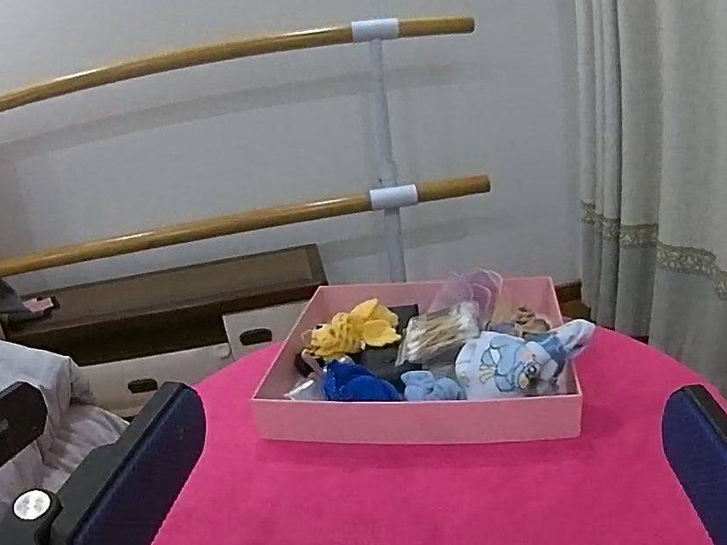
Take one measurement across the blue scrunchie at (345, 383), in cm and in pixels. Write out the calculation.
Actual span ≈ 5.7 cm
Opposite edges: (323, 381), (385, 381)
Span in the image = 385 - 323 = 62 px
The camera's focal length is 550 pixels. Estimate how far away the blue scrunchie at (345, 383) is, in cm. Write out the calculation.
Distance from the camera = focal length · actual span / span in the image = 550 · 5.7 / 62 = 50.6 cm
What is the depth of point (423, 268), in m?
2.05
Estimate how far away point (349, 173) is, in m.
1.86
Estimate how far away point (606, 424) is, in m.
0.46
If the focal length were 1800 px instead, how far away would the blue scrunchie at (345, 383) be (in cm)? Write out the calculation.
Distance from the camera = focal length · actual span / span in the image = 1800 · 5.7 / 62 = 165.5 cm
